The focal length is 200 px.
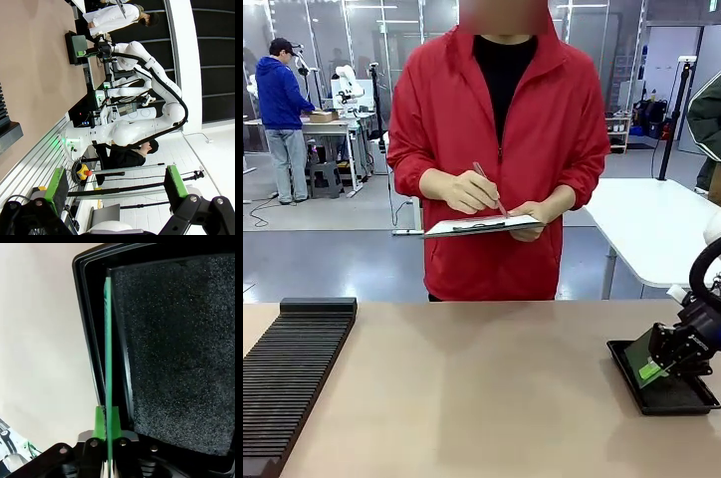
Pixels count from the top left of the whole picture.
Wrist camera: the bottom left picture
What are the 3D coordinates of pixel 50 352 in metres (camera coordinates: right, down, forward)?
(-0.089, -0.010, 0.249)

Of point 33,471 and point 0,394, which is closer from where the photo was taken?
point 33,471

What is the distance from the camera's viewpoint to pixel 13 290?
0.259 m

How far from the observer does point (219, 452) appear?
0.139 metres

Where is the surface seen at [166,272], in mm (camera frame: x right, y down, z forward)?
(36, -62, 125)

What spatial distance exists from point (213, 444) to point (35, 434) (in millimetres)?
394

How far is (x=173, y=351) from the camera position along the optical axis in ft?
0.469

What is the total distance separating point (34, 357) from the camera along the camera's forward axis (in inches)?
11.05

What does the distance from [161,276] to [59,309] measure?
12.6 centimetres

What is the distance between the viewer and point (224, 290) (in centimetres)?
10.5

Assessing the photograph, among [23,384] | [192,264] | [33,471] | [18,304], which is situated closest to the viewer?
[33,471]

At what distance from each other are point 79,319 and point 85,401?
102mm

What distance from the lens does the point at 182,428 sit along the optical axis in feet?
0.513

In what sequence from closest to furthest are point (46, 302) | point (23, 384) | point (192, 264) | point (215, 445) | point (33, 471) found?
point (33, 471) < point (192, 264) < point (215, 445) < point (46, 302) < point (23, 384)

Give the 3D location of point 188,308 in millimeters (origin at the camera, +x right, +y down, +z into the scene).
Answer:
(50, -36, 125)

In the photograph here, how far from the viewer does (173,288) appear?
4.99 inches

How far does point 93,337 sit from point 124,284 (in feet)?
0.166

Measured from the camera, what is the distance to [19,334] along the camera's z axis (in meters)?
0.287

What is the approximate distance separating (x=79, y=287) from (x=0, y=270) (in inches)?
9.06

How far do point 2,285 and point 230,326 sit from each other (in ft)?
1.098

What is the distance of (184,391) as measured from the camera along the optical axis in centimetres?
14.6

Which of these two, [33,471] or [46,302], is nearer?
[33,471]

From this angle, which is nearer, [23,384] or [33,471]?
[33,471]
